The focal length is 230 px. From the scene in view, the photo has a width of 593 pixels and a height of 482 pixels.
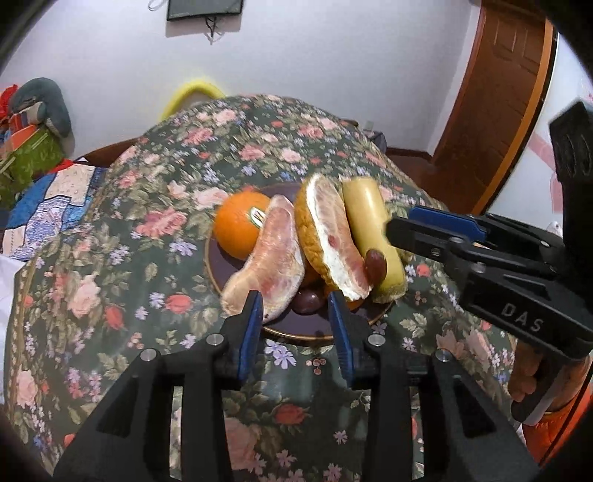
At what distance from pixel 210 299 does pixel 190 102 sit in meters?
1.309

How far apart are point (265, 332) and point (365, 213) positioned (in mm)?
131

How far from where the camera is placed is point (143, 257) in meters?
0.186

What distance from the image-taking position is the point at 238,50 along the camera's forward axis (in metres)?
0.910

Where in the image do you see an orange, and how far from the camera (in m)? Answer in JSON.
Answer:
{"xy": [237, 226], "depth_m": 0.176}

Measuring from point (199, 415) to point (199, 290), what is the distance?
149 mm

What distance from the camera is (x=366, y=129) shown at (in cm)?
161.4

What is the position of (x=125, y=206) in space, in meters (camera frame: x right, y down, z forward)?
(-0.208, -0.039, 0.216)

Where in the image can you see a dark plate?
[235, 266]

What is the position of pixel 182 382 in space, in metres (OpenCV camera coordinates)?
(-0.041, 0.051, 0.062)

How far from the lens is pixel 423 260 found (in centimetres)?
24.9

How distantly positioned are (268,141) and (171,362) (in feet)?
1.363

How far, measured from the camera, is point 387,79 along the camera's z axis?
1.290m

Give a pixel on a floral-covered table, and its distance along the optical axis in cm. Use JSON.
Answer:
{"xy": [111, 260], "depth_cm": 17.2}

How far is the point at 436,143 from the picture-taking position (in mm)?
1822

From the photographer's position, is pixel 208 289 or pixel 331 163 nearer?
pixel 208 289

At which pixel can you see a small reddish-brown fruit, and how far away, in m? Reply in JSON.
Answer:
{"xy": [376, 264], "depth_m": 0.163}

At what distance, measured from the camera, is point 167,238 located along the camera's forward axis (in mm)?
213

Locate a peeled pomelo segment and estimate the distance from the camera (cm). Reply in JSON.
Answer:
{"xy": [269, 256], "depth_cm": 16.5}

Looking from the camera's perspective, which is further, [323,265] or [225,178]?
[225,178]

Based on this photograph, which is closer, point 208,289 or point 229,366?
point 229,366

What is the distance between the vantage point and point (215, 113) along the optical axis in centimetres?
44.4
